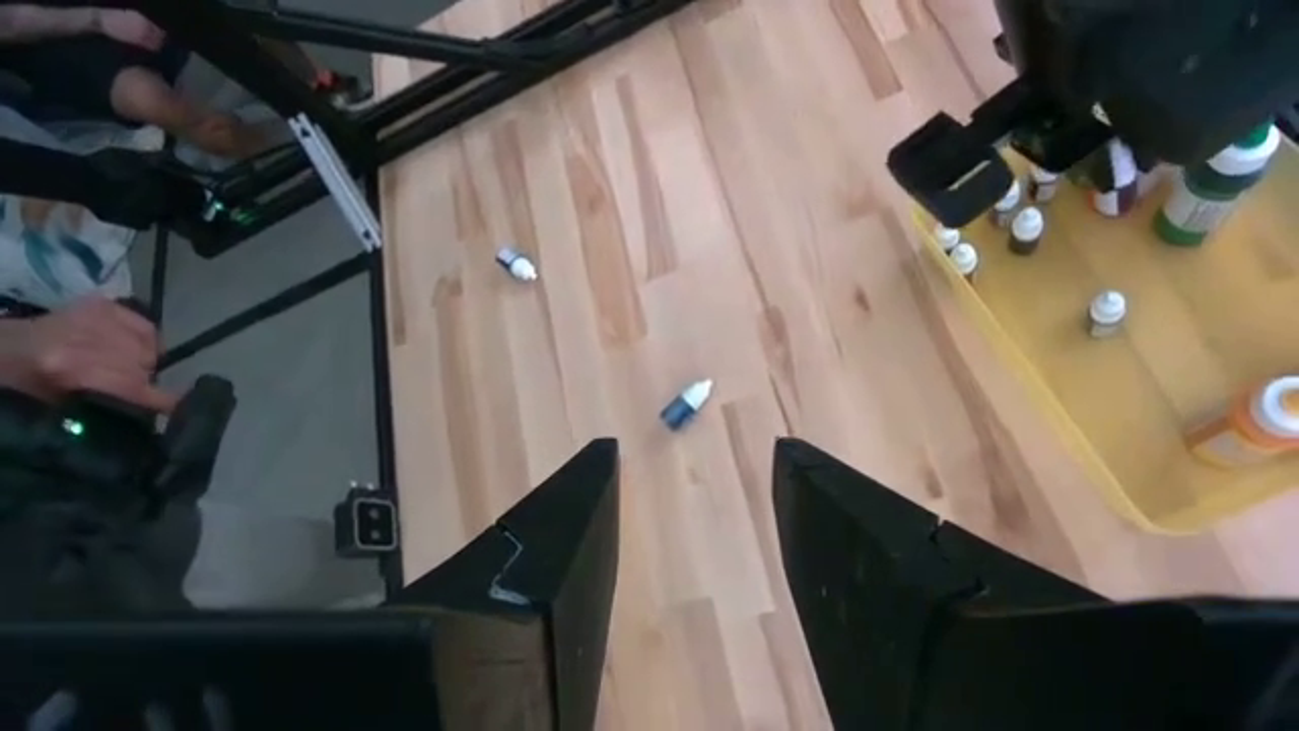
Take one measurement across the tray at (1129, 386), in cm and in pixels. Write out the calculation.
Actual span ~ 20.7 cm
Edge pixels: (1112, 220), (1166, 530)
Apparent span = sqrt((1166 - 1112)**2 + (530 - 220)**2) = 315 px
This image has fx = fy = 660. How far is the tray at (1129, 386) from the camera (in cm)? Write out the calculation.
Distance = focal length * actual span / apparent span = 660 * 20.7 / 315 = 43.4 cm
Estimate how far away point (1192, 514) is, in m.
0.387
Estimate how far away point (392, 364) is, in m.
0.670
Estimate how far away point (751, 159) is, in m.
0.581
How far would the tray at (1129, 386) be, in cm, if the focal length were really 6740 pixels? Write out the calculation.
Distance = focal length * actual span / apparent span = 6740 * 20.7 / 315 = 442.9 cm
